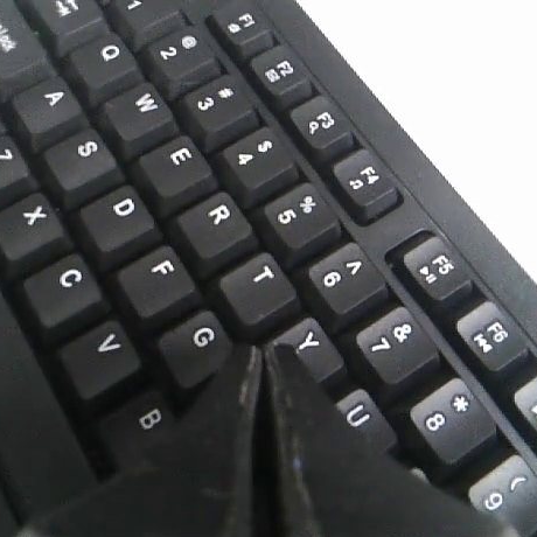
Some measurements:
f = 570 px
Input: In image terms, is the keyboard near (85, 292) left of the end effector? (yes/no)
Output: Yes.
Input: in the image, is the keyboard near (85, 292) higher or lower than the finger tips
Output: The keyboard near (85, 292) is higher in the image.
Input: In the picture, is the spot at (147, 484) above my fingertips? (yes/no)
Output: No.
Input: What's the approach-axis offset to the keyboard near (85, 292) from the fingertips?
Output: About 2.0 cm along the axis.
